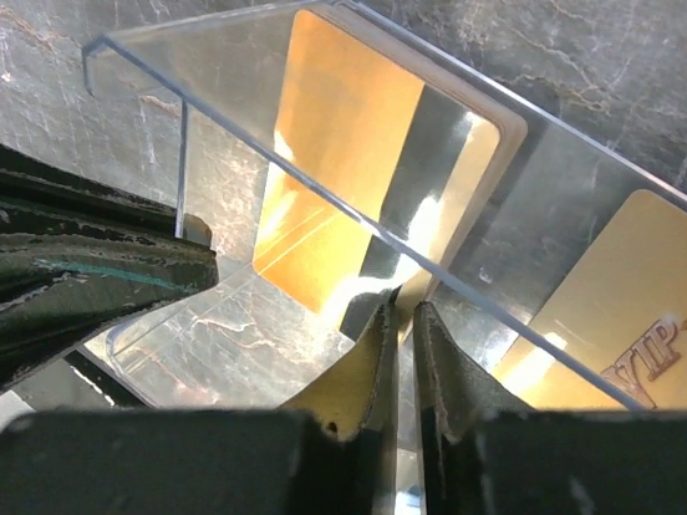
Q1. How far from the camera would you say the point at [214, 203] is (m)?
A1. approximately 0.196 meters

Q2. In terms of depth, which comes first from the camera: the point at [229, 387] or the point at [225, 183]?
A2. the point at [225, 183]

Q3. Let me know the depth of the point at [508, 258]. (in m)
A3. approximately 0.133 meters

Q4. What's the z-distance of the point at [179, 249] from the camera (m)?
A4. approximately 0.136 meters

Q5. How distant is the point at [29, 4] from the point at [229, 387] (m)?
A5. approximately 0.171 meters

